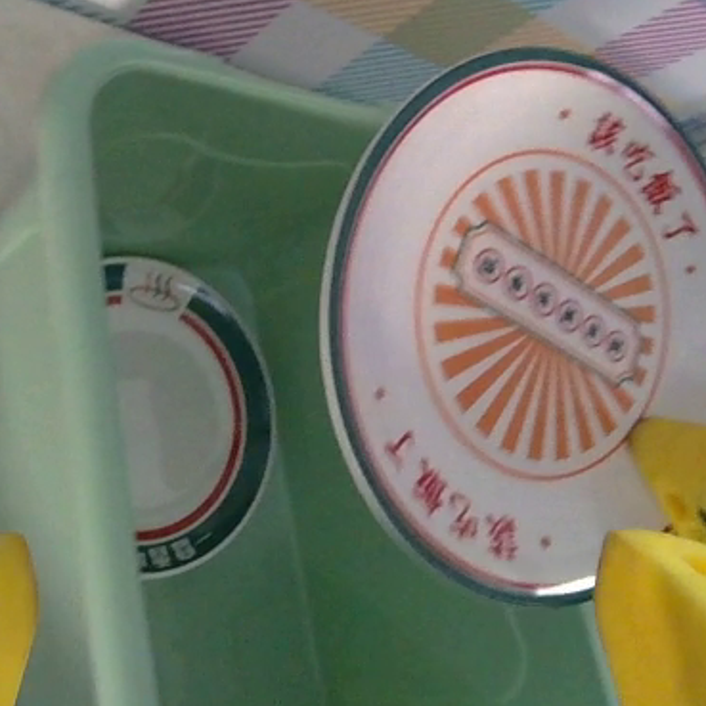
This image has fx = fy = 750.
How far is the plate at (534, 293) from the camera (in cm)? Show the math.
Real span ≈ 17.4 cm
Edge pixels: (532, 50), (532, 599)
Span in pixels = 599 - 50 = 549 px
Distance = focal length · real span / span in pixels = 750 · 17.4 / 549 = 23.8 cm
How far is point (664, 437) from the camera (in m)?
0.263
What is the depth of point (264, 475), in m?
0.470
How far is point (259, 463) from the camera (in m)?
0.474
